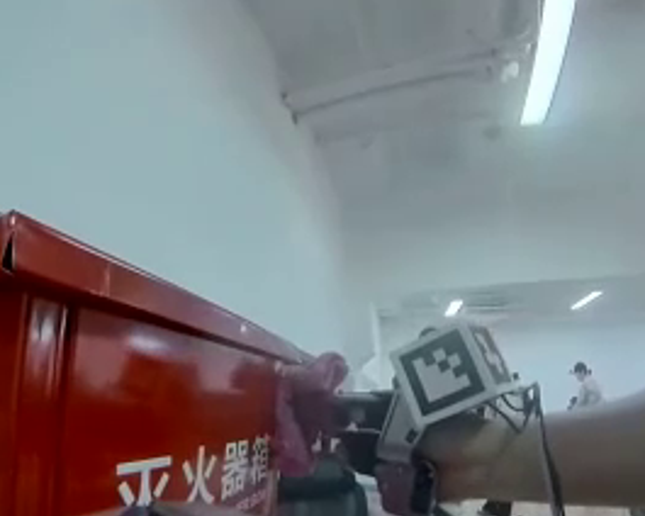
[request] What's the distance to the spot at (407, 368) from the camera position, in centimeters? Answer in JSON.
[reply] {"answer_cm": 30.6}
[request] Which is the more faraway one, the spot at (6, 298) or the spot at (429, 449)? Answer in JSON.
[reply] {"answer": "spot at (429, 449)"}
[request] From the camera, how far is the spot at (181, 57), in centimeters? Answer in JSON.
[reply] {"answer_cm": 96.9}
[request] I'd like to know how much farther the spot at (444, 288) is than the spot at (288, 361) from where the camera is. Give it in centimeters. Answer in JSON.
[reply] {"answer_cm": 327.6}
